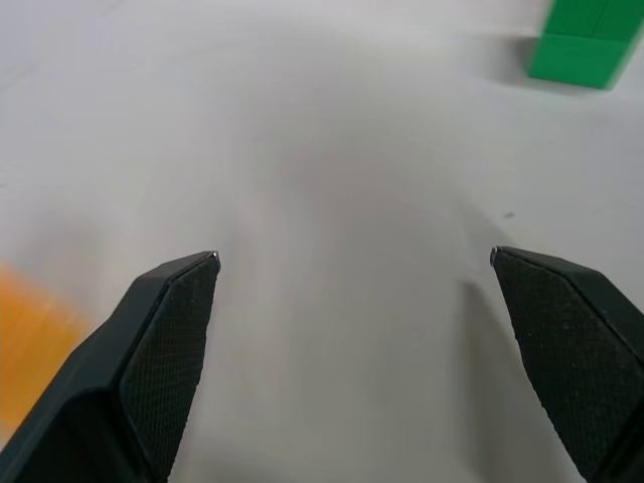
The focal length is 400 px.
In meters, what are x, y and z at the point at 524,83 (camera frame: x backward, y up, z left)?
(-0.159, 0.065, -0.082)

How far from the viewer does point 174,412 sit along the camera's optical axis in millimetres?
71

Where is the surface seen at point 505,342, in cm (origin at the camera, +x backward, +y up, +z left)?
(-10.2, -2.6, -4.8)

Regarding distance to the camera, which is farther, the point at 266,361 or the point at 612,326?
the point at 266,361

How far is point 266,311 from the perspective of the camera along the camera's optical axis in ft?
0.375

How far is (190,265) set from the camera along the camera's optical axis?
0.087 meters

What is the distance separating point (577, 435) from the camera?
68 millimetres

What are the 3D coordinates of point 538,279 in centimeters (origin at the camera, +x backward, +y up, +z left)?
(-8.2, -0.8, -4.5)

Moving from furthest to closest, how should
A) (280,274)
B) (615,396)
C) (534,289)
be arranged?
1. (280,274)
2. (534,289)
3. (615,396)

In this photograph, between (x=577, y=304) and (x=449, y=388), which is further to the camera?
(x=449, y=388)

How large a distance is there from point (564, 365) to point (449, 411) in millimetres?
32

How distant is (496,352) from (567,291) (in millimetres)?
35

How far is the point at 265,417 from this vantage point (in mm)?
97

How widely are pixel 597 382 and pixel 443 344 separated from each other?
0.141ft

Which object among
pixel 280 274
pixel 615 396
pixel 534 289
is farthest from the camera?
pixel 280 274

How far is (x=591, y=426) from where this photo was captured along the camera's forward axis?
0.065 meters

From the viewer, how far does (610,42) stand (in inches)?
5.45

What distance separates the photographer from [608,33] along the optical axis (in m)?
0.137

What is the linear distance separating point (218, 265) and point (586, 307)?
3.14 inches

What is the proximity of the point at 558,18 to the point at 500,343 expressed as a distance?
0.120 m

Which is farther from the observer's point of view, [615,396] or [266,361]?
[266,361]

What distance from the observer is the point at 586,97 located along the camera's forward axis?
0.497 ft
